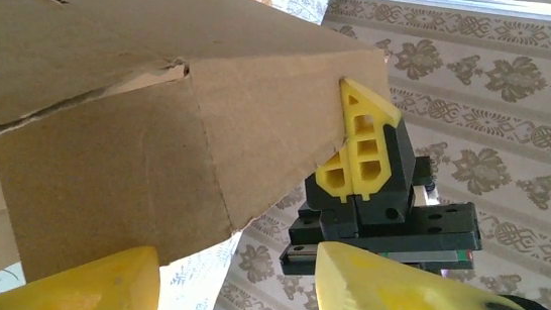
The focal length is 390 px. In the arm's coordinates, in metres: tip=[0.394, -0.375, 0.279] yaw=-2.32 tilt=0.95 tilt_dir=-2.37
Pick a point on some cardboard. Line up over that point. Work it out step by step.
Cardboard: at (103, 109)
Where the gripper would land: (196, 240)
Offset right in the image ≈ -0.004 m
Offset up in the image ≈ 0.034 m
Image right, in the arm's axes = (cos(yaw), sin(yaw)) = (cos(-2.32), sin(-2.32)) = (-0.681, -0.732)
Image up, in the arm's axes = (-sin(yaw), cos(yaw)) = (0.732, -0.681)
Move = offset right × image right + offset up × image up = -0.004 × (-0.681, -0.732) + 0.034 × (0.732, -0.681) = (0.028, -0.020) m
Target = tip + move = (0.394, -0.375) + (0.028, -0.020) = (0.422, -0.395) m
Distance to move = √(0.028² + (-0.020)²) = 0.034 m
Already lined up (within 0.02 m)? 0.034 ≥ 0.02, so no
